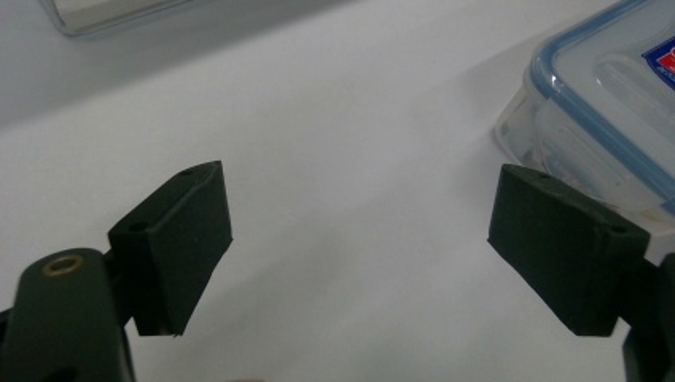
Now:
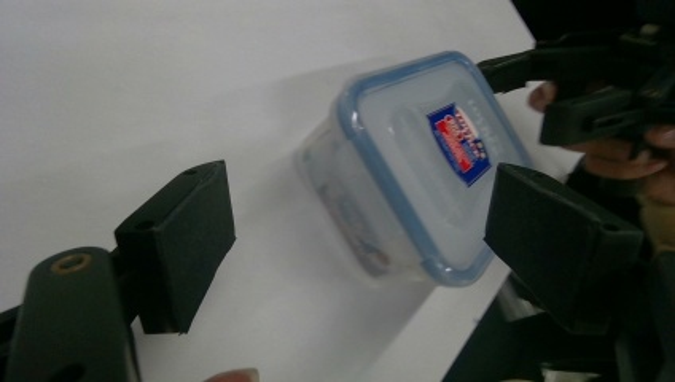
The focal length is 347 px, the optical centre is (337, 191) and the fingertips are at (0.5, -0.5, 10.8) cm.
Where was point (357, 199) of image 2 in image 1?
[568, 155]
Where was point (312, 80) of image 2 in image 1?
[496, 63]
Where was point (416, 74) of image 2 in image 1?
[619, 17]
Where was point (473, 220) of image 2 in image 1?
out of view
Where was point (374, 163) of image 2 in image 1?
[583, 113]
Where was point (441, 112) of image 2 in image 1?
[662, 47]
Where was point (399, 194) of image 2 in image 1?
[619, 138]
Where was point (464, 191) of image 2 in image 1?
out of view
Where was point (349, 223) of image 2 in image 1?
[562, 182]
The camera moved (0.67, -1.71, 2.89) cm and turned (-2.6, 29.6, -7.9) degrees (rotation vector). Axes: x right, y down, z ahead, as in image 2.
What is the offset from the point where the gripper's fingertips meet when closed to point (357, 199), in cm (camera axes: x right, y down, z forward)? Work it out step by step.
In image 1: (568, 155)
Lens distortion: small
With the camera's turn undone = (568, 155) rotated by (2.6, -29.6, 7.9) degrees = (366, 162)
Disparity in y = 162 − 199 = -37 px
Pixels from centre = 162 − 191 = -29 px
Depth = (focal length × move down − pixels from centre × move ahead) / disparity = (347 × (-1.71) − (-29) × 2.89) / (-37) = (-593.37 − (-83.81)) / (-37) = -509.56 / (-37) = 13.8 cm
Right of the camera = (x − centre x) × depth / focal length = (357 − 337) × 13.8 / 347 = 0.8 cm
Down from the camera = (y − centre y) × depth / focal length = (199 − 191) × 13.8 / 347 = 0.3 cm
From the fingertips = (right, down, depth) − fingertips = (0.8, 0.3, 13.8) − (0.5, -0.5, 10.8) = (0.3, 0.8, 3.0) cm
Between the fingers? no
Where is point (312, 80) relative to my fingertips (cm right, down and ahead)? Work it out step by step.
In image 1: (496, 63)
Lens distortion: small, but the shift is too small to rely on once the turn is undone
Estimated depth ≈ 19.4 cm
Right of the camera = (x − centre x) × depth / focal length = (312 − 337) × 19.4 / 347 = -1.4 cm
Down from the camera = (y − centre y) × depth / focal length = (80 − 191) × 19.4 / 347 = -6.2 cm
From the fingertips = (right, down, depth) − fingertips = (-1.4, -6.2, 19.4) − (0.5, -0.5, 10.8) = (-1.9, -5.7, 8.6) cm
Between the fingers? no
